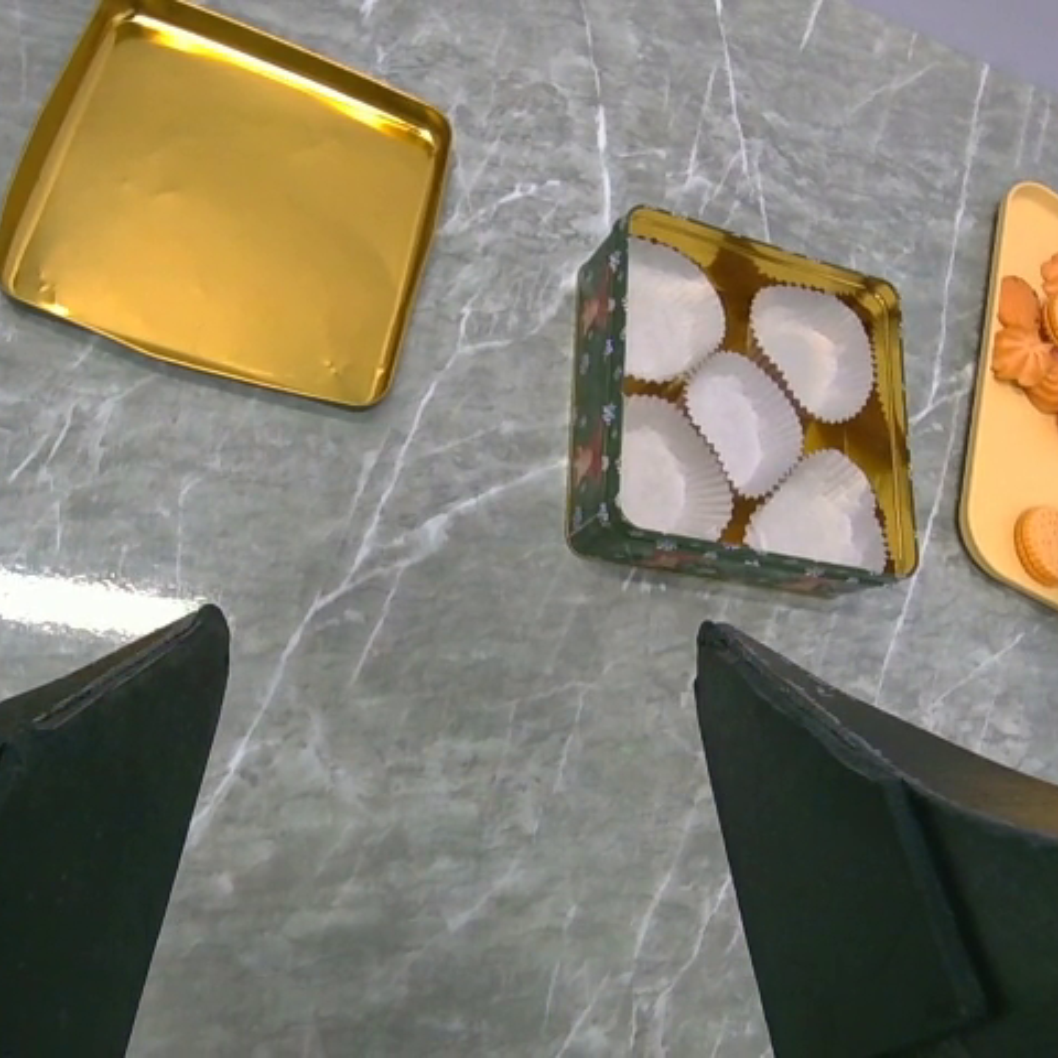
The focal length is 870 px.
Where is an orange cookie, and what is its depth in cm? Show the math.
Position in the image: (1048, 538)
Edge pixels: (1049, 508), (1049, 585)
Size in pixels = 585 - 508 = 77 px
True size ≈ 4.8 cm
Distance = focal length × true size / size in pixels = 870 × 4.8 / 77 = 54.2 cm
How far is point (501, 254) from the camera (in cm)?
45.3
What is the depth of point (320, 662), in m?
0.371
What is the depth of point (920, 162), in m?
0.588
